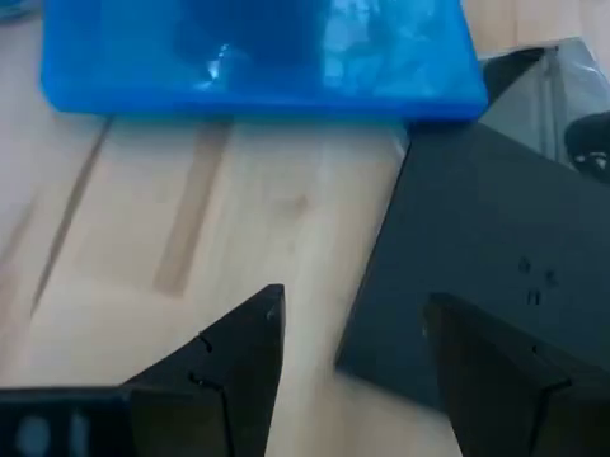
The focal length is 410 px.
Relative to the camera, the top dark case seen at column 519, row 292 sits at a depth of 17.4 cm.
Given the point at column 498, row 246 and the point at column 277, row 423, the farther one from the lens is the point at column 498, row 246.
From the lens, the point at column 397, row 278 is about 16.8 cm away.
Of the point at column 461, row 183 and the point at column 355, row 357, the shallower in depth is the point at column 355, row 357.
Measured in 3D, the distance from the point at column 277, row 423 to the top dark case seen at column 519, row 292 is 11.4 cm.
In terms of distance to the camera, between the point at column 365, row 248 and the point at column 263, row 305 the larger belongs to the point at column 365, row 248.
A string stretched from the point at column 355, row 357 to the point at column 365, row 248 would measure 4.7 cm.
